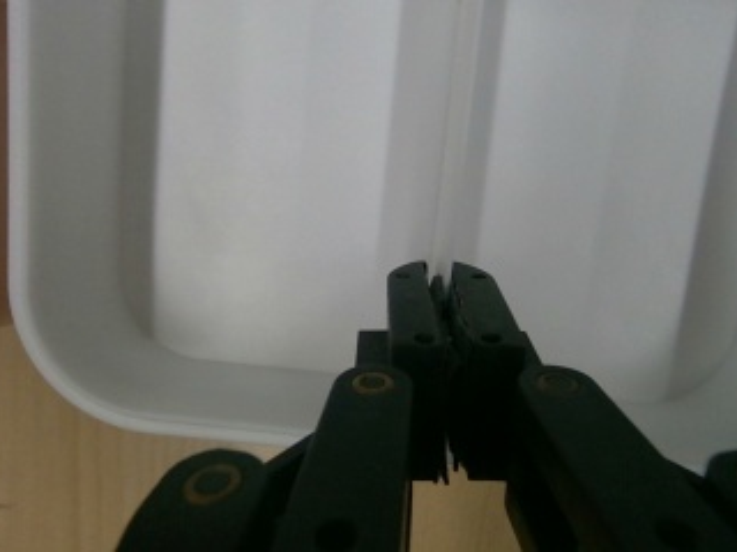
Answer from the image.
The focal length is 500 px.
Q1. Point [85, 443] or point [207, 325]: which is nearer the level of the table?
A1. It's point [85, 443].

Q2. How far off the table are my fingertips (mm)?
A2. The drop is 103 millimeters.

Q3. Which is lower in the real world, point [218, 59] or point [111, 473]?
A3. It's point [111, 473].

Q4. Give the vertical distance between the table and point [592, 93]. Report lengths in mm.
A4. Its height is 24 millimeters.

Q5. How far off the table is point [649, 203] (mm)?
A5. It's 25 millimeters up.

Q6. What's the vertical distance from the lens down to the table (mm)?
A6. The camera is at 215 millimeters.

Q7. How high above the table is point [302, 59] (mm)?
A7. Its height is 23 millimeters.

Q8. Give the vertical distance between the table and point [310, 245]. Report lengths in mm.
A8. It's 28 millimeters up.

